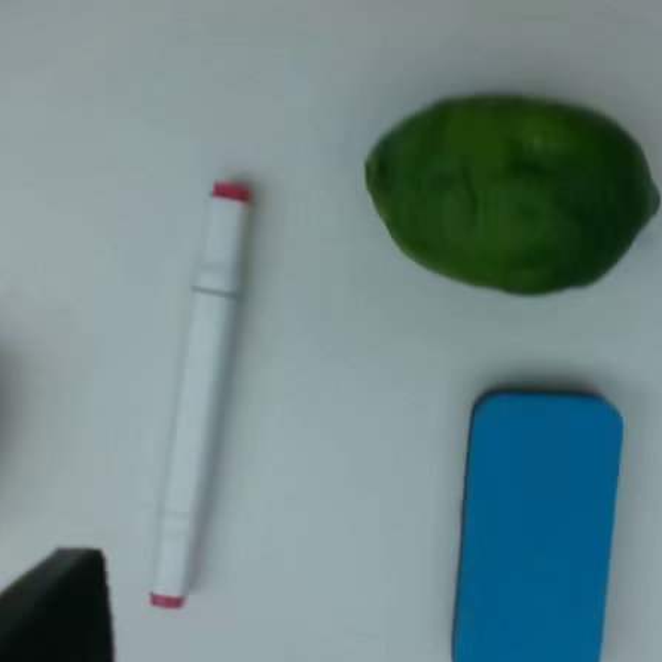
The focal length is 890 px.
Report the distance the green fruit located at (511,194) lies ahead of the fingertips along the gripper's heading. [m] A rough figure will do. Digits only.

0.15

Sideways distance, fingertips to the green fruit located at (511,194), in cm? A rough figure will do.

3 right

